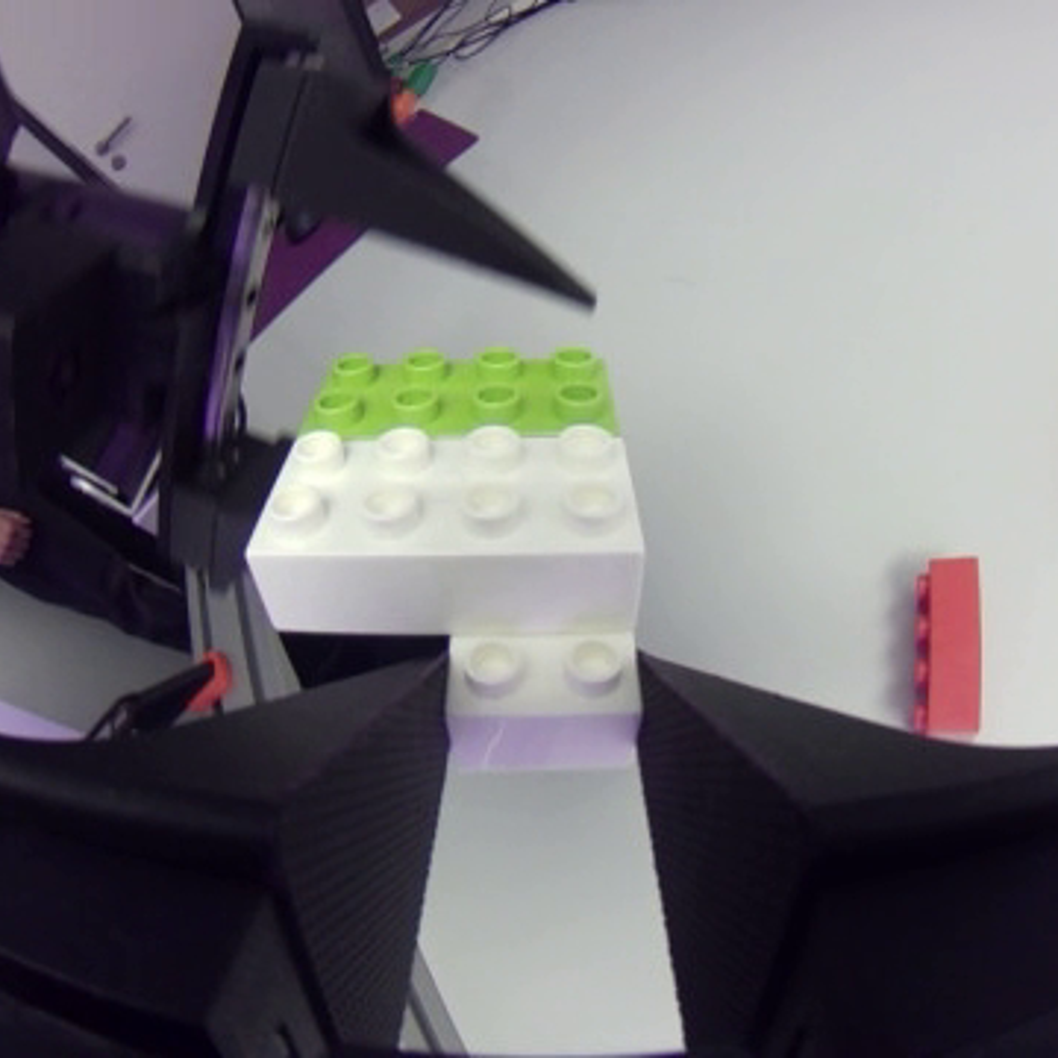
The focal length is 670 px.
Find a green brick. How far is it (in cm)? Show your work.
Pixel: (439, 395)
Opposite edges: (318, 395), (606, 389)
Span in the image = √((606 − 318)² + (395 − 389)²) = 288 px
Real span ≈ 6.1 cm
Depth = focal length × real span / span in the image = 670 × 6.1 / 288 = 14.2 cm
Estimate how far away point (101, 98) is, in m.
1.454
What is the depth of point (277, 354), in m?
0.619
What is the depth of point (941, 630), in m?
0.198
